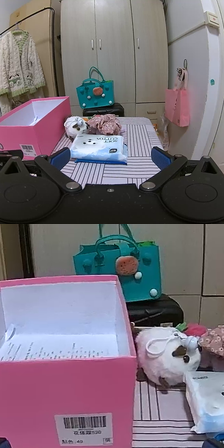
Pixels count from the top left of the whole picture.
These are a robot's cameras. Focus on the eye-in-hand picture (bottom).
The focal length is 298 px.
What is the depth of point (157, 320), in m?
1.002
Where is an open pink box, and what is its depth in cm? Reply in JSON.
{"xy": [35, 397], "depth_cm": 24.2}
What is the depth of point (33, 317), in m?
0.483
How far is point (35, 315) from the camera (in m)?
0.482
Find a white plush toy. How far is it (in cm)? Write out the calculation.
Position in the image: (169, 358)
Edge pixels: (165, 327), (174, 386)
Apparent size = √((174 − 165)² + (386 − 327)²) = 60 px
Actual size ≈ 7.7 cm
Distance from the camera = focal length × actual size / apparent size = 298 × 7.7 / 60 = 38.2 cm
